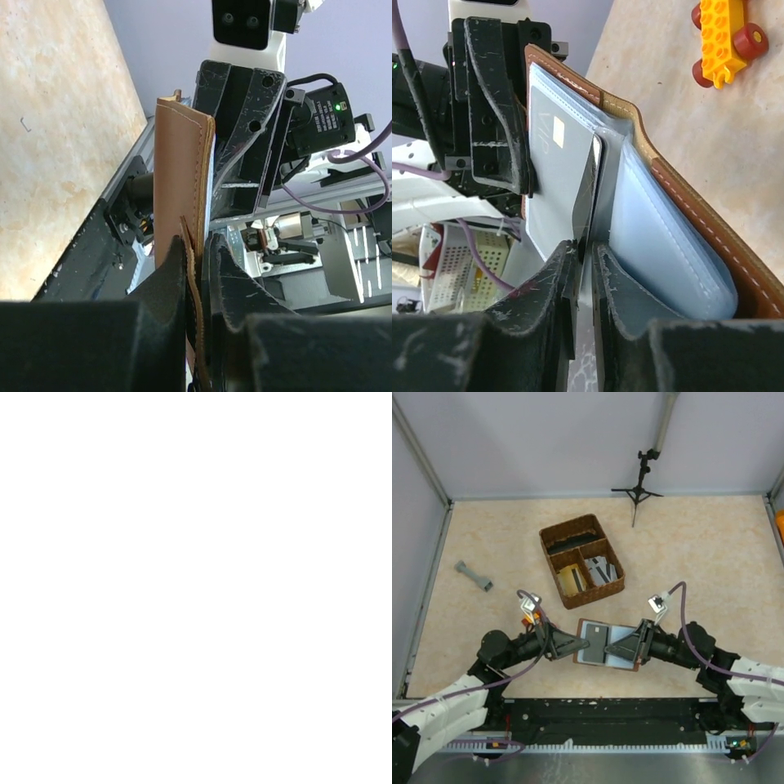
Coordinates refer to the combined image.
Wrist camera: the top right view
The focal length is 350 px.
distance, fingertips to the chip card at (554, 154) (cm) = 4
